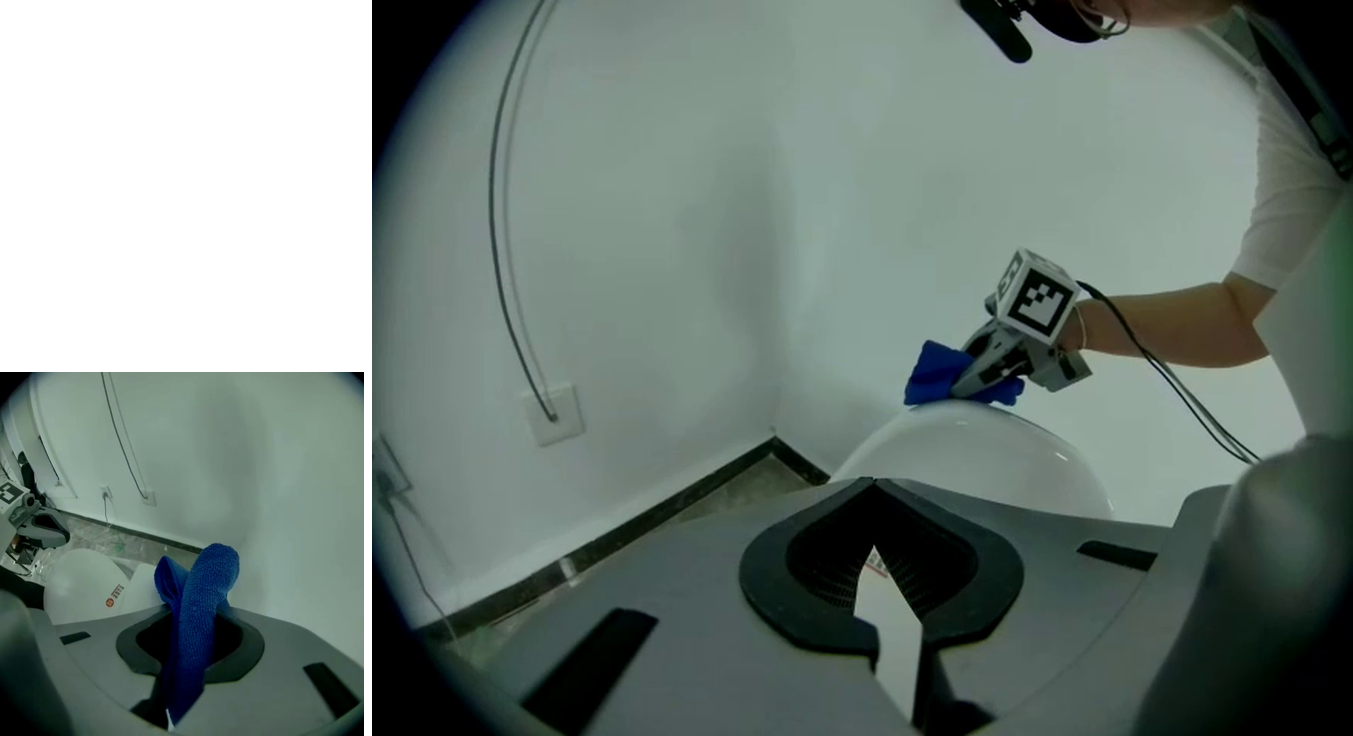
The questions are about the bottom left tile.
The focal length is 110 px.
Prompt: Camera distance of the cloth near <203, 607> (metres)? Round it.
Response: 0.08 m, roughly.

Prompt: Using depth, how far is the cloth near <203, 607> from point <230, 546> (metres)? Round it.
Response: approx 0.68 m

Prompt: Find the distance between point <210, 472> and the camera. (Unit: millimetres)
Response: Around 354 mm.

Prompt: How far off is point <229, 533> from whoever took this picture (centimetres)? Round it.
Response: Maybe 59 cm.

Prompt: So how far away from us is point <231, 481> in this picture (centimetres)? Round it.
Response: 35 cm, roughly.

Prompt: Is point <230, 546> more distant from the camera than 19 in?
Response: Yes.

